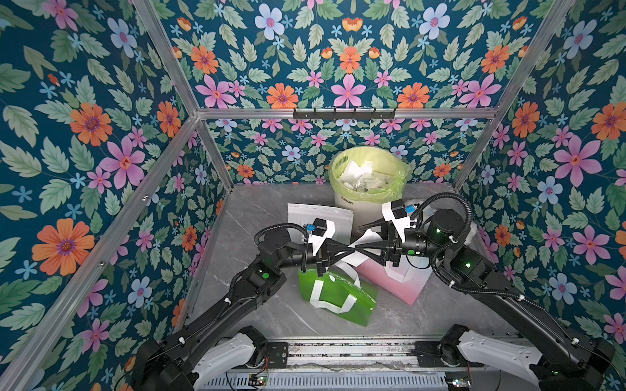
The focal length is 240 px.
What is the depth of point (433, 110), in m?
0.949
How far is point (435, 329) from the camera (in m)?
0.804
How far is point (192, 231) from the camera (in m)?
0.970
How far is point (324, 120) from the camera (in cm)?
99.3
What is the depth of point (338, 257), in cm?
61.3
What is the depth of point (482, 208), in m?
1.085
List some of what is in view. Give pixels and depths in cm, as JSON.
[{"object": "aluminium base rail", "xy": [337, 354], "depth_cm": 76.4}, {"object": "shredded paper scraps in bin", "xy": [363, 177], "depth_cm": 101.8}]
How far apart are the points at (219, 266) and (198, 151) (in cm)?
48.9
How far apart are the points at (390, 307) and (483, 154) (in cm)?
79.1
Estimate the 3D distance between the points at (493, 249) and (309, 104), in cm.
97.7
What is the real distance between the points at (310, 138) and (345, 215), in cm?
43.3
